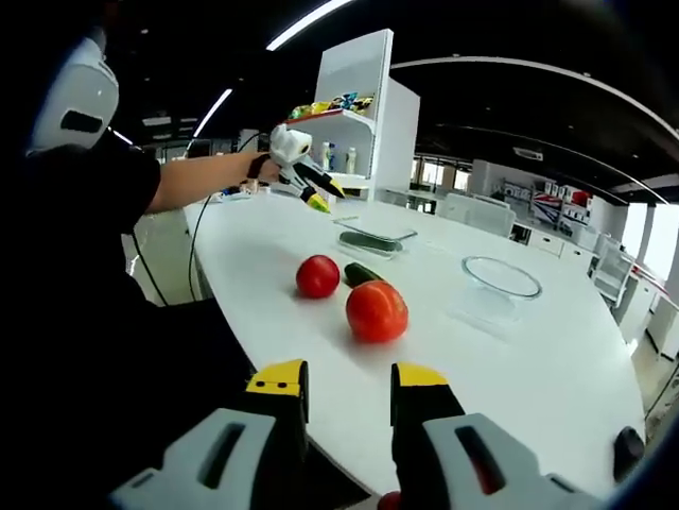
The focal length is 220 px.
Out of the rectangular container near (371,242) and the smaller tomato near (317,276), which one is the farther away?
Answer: rectangular container
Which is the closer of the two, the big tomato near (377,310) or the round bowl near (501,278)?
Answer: big tomato
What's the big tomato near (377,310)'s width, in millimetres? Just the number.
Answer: 72
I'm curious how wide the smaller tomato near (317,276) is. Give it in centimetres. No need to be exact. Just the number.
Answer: 7
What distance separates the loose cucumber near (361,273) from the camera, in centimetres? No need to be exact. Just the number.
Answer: 39
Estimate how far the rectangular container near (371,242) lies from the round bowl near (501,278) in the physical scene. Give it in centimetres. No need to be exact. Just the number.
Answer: 32
